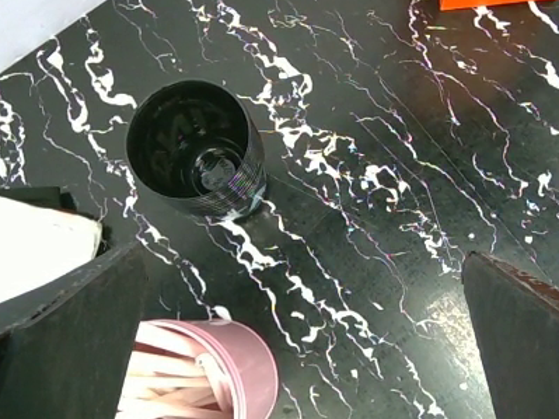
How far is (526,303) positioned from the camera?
0.107 m

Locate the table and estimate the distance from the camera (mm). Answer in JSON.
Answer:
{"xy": [327, 390], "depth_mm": 463}

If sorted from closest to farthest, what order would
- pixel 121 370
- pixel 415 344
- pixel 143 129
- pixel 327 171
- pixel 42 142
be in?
pixel 121 370, pixel 143 129, pixel 415 344, pixel 327 171, pixel 42 142

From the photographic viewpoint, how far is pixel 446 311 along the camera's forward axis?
461 millimetres

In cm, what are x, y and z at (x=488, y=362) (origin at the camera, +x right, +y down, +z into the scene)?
(5.0, 3.7, 13.0)

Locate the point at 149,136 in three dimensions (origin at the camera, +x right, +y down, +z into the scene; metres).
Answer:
(-0.095, -0.054, 0.407)

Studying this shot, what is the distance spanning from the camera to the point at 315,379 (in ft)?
1.529

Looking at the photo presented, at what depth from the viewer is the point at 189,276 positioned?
0.500 m

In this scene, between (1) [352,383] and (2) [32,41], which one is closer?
(1) [352,383]

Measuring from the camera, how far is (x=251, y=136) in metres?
0.372

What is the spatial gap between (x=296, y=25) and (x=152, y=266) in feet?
0.884

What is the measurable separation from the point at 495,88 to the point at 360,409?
12.25 inches

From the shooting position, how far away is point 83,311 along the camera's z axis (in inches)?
4.33

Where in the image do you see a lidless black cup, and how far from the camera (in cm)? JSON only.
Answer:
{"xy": [196, 149], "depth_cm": 45.9}

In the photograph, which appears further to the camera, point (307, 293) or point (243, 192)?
point (307, 293)

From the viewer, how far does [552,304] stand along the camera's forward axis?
101 mm

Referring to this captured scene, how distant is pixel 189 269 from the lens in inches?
19.71

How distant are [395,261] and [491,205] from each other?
0.098 metres

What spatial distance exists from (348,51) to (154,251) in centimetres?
26.3
